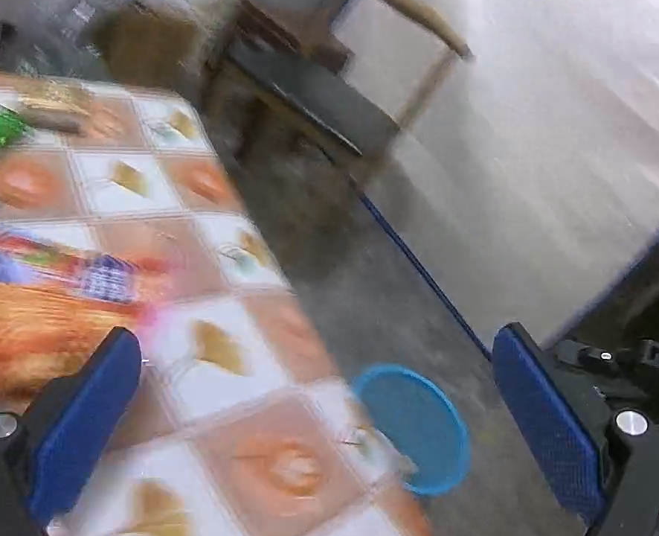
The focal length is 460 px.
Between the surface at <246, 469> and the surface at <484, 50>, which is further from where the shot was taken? surface at <484, 50>
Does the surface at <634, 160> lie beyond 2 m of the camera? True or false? false
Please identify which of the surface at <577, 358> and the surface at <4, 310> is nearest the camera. surface at <4, 310>
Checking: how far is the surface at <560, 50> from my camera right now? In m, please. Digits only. 1.168
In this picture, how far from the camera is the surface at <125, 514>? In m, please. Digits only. 0.210
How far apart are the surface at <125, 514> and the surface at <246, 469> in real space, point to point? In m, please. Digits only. 0.086
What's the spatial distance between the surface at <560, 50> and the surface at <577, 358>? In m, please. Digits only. 1.252
